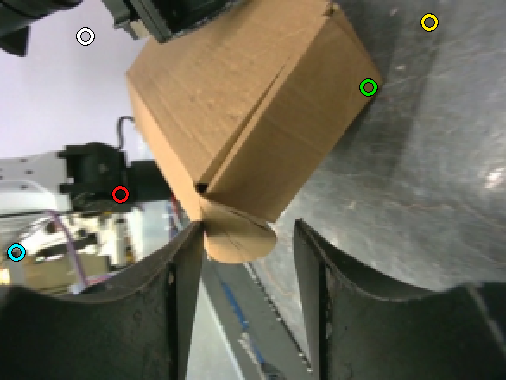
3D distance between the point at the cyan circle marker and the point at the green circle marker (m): 0.85
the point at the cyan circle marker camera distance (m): 0.71
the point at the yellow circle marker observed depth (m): 0.13
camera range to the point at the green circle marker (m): 0.15
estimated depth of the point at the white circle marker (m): 0.56
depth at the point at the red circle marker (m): 0.40
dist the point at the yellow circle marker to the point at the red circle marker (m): 0.38
